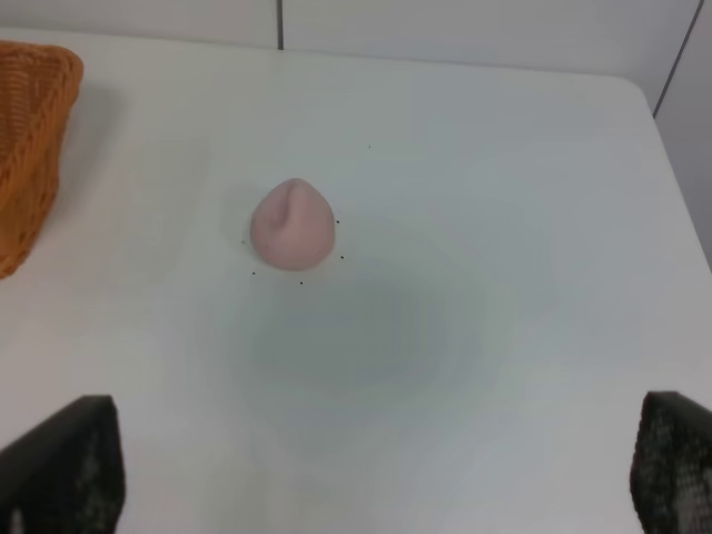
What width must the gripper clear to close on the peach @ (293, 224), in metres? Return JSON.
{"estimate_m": 0.064}
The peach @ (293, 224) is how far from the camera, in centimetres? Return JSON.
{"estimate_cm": 47.9}
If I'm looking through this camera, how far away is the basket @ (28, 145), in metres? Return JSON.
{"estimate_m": 0.450}
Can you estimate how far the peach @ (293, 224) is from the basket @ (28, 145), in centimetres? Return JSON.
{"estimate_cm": 18.0}
